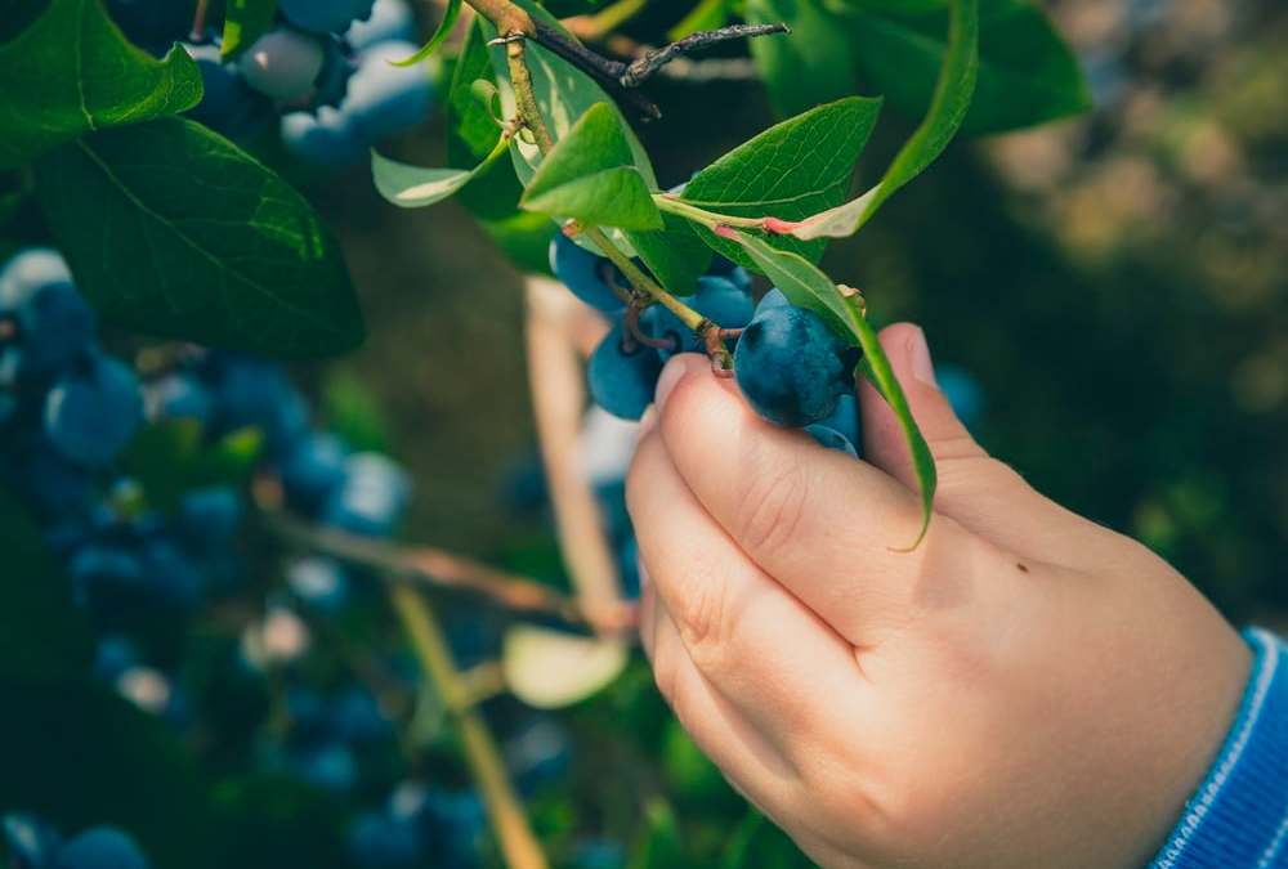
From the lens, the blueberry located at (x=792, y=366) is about 205 millimeters away.
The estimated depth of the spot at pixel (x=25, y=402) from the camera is 286 millimeters.
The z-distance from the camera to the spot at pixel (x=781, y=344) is 205 millimeters.
